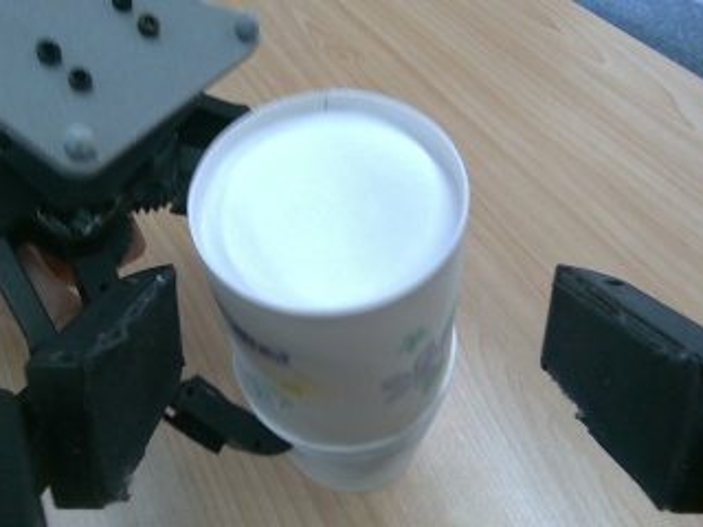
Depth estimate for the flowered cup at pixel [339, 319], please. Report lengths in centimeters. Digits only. 9.1
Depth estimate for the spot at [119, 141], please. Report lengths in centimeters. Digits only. 9.1
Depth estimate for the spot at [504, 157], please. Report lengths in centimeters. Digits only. 33.8
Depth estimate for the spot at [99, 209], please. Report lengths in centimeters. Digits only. 13.2
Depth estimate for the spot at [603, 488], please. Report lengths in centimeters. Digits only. 23.1
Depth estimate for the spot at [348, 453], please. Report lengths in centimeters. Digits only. 14.4
